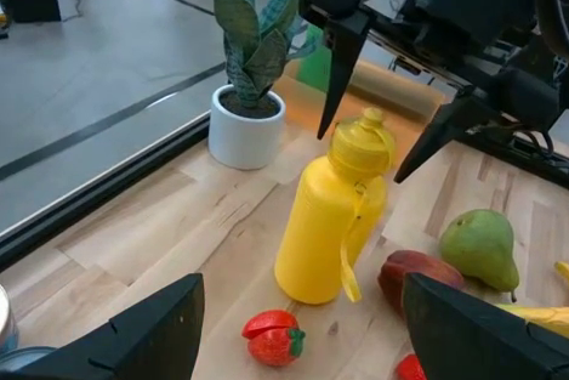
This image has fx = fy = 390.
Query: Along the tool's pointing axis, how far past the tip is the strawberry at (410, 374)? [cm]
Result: 17.3 cm
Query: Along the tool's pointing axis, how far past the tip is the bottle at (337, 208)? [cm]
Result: 18.5 cm
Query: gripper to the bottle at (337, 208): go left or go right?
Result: Right
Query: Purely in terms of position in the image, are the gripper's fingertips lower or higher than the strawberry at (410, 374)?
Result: Higher
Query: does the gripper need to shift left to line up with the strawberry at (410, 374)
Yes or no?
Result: No
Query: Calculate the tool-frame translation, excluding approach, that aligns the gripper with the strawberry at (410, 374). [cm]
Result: Right 10.9 cm, then down 18.4 cm
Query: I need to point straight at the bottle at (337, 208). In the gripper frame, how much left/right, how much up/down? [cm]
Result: Right 4.0 cm, then down 3.8 cm
